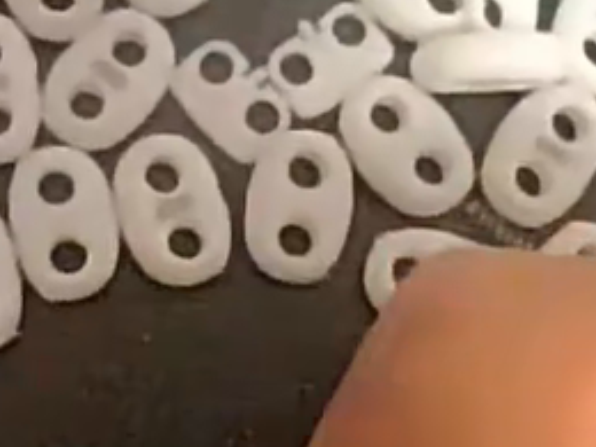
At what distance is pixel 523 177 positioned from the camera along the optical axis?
217 millimetres

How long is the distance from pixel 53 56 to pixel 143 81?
0.045ft

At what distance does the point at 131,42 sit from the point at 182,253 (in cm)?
3.2

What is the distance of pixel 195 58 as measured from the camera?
0.22 m

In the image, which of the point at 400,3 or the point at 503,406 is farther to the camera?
the point at 400,3

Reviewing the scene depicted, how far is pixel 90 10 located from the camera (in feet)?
0.69

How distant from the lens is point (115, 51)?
21.3 cm

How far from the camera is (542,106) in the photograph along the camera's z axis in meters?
0.22

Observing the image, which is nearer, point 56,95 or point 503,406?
point 503,406

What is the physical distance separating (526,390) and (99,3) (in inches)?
4.00

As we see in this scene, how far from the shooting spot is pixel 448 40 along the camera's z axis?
0.21 m

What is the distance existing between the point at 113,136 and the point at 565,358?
9.1 cm

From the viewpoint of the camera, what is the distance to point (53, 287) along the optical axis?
0.21m

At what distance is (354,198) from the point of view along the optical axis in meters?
0.21

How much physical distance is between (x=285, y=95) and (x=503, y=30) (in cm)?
3.4

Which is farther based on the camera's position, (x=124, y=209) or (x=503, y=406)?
(x=124, y=209)

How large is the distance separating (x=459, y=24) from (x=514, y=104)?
0.048 ft

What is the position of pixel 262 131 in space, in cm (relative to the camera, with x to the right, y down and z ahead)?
(-0.5, -1.4, 21.5)

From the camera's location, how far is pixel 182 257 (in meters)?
0.21

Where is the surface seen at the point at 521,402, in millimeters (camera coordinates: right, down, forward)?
(21, 17, 138)

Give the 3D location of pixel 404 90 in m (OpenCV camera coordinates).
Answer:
(0.016, -0.020, 0.217)
